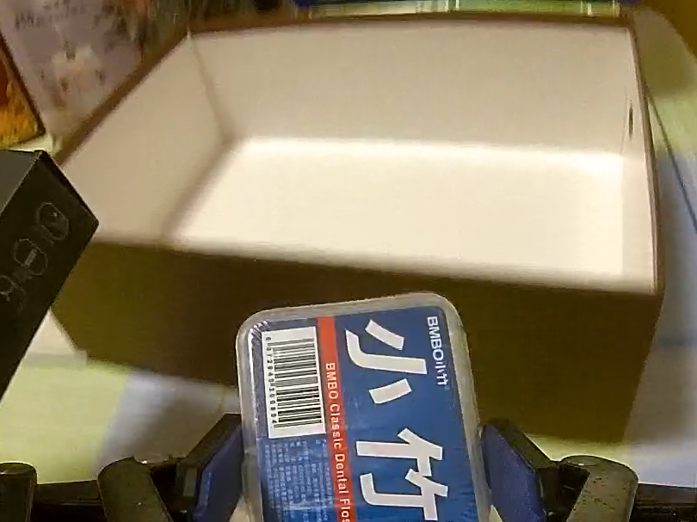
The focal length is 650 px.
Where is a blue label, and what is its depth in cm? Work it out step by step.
Location: (365, 468)
Endpoints: (259, 475), (469, 453)
Apparent size = sqrt((469 - 259)^2 + (475 - 453)^2) = 211 px
True size: about 4.3 cm
Depth = focal length * true size / apparent size = 650 * 4.3 / 211 = 13.2 cm
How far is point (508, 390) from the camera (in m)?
0.283
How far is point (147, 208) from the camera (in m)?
0.451
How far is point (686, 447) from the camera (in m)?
0.289
